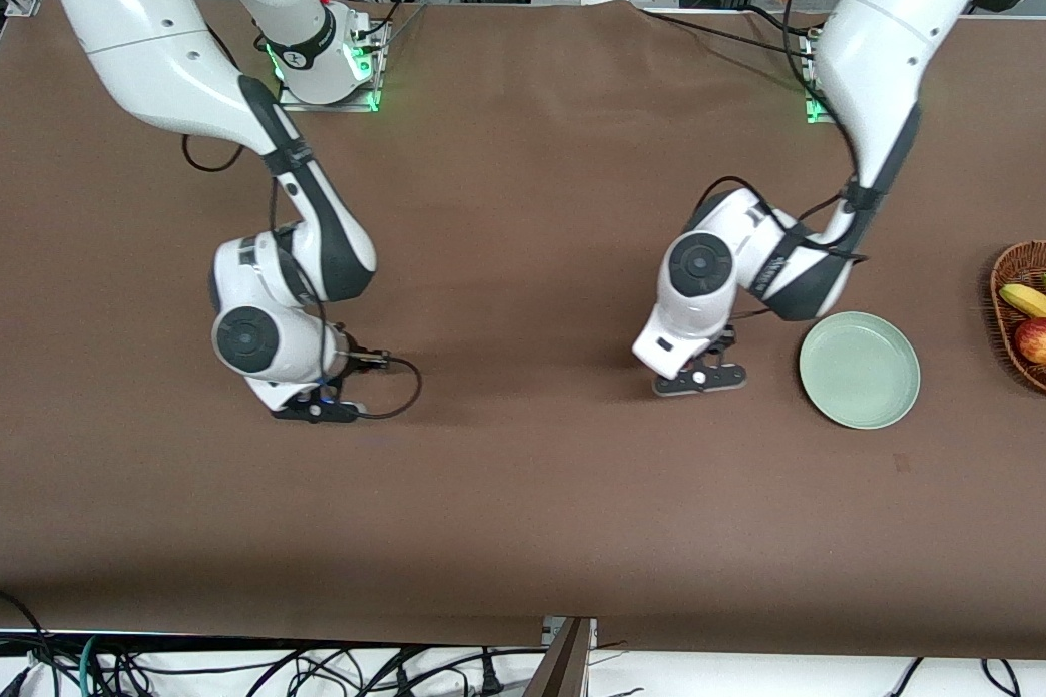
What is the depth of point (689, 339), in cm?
79.2
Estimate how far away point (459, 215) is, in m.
1.184
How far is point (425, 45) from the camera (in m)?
1.301
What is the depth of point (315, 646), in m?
0.958
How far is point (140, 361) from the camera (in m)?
1.097
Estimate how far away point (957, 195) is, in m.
1.194
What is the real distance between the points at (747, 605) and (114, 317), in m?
1.147
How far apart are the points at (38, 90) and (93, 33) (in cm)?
93.6
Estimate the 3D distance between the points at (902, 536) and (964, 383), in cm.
28.1
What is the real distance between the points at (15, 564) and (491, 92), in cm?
109.9
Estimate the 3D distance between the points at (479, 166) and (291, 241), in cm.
54.4
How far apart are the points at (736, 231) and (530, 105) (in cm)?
68.6
